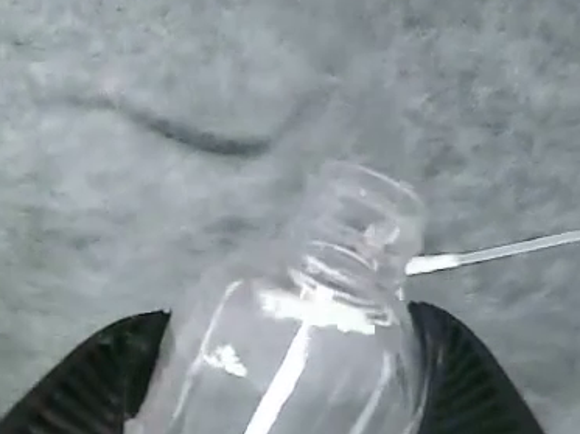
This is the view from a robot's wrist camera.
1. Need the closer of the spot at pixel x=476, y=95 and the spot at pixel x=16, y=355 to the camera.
spot at pixel x=476, y=95
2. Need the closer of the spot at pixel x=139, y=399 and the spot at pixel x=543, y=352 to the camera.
spot at pixel x=139, y=399
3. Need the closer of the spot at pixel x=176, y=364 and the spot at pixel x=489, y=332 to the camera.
spot at pixel x=176, y=364
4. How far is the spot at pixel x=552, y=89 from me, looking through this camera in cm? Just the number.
19.9
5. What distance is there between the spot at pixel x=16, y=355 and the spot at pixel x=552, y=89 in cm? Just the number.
19.0
